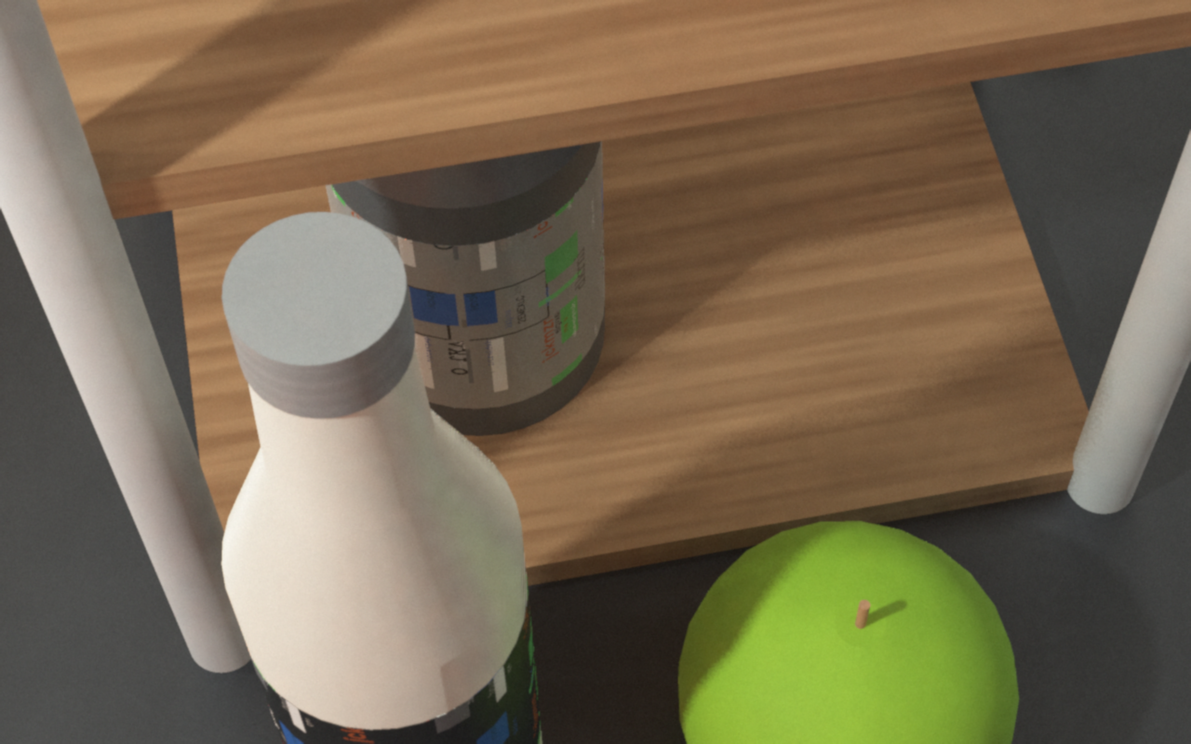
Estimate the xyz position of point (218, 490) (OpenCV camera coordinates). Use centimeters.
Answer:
(-10.2, 3.2, 58.2)

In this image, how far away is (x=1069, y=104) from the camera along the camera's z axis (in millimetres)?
660

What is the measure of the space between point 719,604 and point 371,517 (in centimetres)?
14.1

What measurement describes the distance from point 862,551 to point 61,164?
0.213m

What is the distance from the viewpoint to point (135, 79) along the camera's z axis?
16.29 inches

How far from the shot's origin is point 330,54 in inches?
16.39

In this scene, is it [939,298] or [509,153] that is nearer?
[509,153]

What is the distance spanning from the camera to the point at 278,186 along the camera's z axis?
0.411 meters

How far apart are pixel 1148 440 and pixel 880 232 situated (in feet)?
0.353

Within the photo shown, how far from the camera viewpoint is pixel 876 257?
2.029ft

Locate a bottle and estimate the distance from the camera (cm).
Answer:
(367, 511), 38.6 cm

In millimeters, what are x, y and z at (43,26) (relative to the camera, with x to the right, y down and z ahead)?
(-92, -58, 361)

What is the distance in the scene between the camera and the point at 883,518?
23.02 inches

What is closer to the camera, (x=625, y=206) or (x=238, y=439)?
(x=238, y=439)

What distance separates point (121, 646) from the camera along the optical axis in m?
0.571

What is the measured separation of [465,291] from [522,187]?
1.55 inches

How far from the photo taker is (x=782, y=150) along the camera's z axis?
639 mm

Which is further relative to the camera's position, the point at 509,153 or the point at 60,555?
the point at 60,555
